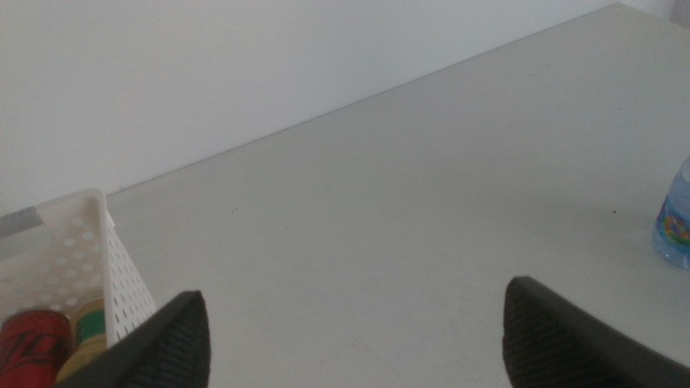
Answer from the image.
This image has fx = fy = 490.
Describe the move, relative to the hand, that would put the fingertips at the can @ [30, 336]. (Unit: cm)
left: 25.9, down: 18.3, forward: 23.0

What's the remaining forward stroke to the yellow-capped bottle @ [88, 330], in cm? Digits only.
23.9

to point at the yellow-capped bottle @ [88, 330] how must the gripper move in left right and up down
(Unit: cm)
left: 21.6, down: 18.4

